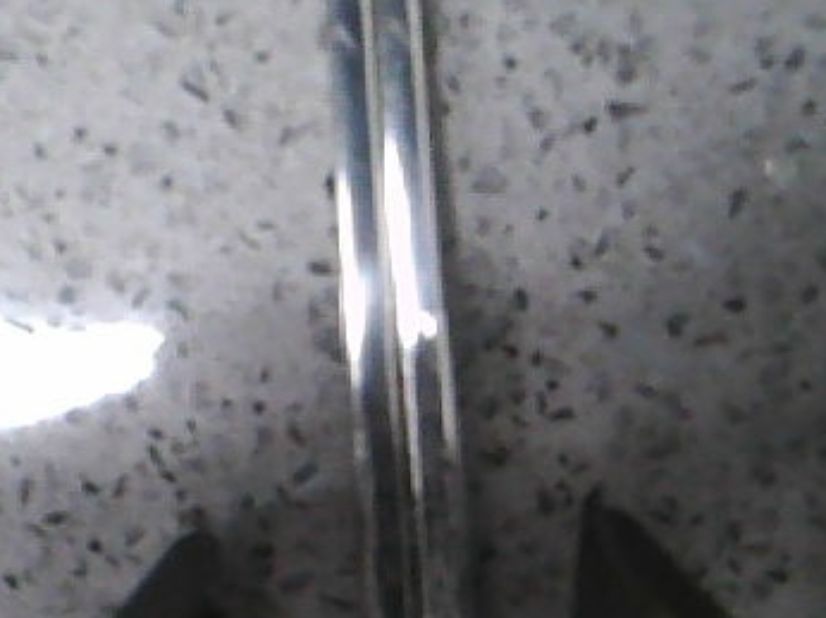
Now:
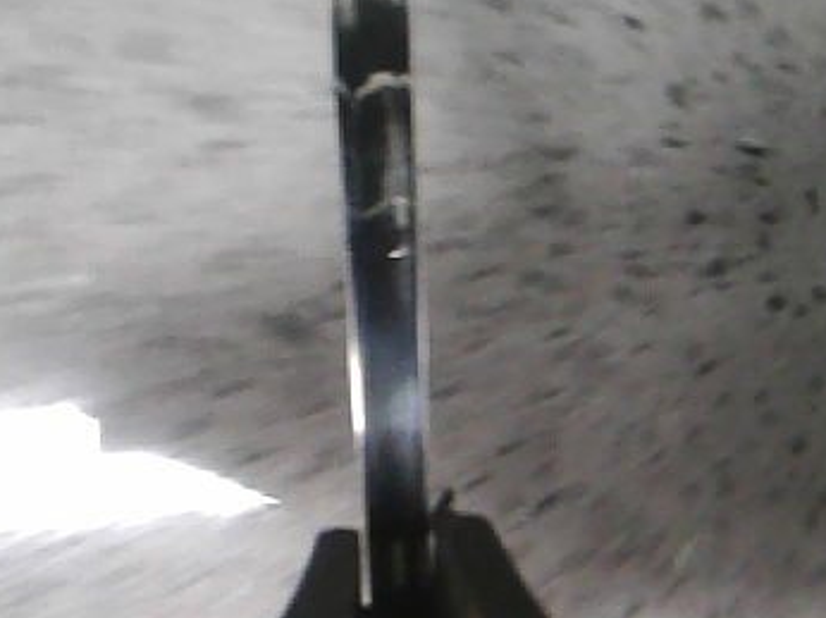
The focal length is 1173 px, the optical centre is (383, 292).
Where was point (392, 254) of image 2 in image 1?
moved
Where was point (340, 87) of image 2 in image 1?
moved
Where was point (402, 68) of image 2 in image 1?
moved
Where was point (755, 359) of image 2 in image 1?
out of view
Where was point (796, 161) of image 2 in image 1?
out of view
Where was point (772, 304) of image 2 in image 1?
out of view
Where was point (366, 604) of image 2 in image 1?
on the gripper
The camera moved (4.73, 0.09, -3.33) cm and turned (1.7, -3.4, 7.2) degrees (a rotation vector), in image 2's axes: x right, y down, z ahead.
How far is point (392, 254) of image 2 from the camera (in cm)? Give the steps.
In image 1: it moved, so can't triangulate
Depth by eye: about 9.6 cm
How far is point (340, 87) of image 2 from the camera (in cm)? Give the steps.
In image 1: it moved, so can't triangulate
Depth by eye: about 9.4 cm
